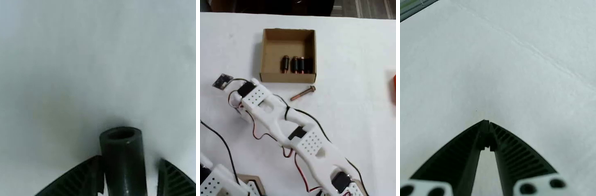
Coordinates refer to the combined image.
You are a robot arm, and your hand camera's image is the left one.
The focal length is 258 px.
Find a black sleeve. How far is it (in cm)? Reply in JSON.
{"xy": [124, 162], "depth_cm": 12.2}
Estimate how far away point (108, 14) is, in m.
0.117
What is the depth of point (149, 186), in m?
0.154
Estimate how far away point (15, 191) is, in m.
0.152
